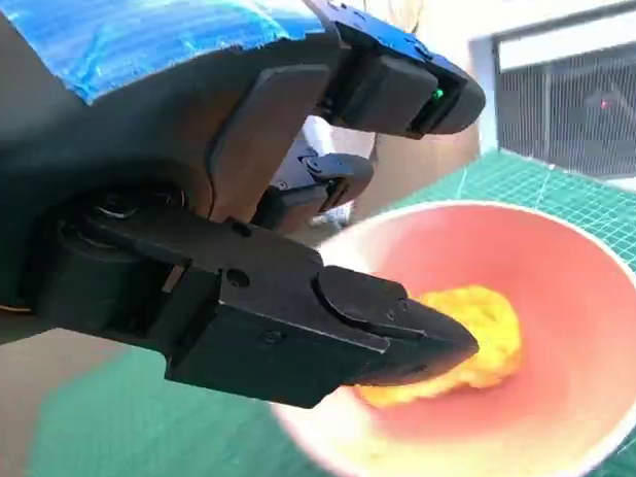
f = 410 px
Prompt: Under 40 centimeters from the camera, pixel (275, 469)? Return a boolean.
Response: true

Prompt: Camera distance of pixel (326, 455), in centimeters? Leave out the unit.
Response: 16

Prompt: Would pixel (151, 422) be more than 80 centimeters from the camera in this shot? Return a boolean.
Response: false

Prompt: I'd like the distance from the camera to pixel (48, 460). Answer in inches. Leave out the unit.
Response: 13

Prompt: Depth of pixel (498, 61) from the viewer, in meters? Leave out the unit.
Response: 0.87

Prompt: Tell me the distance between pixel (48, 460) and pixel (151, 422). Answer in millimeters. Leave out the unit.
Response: 93

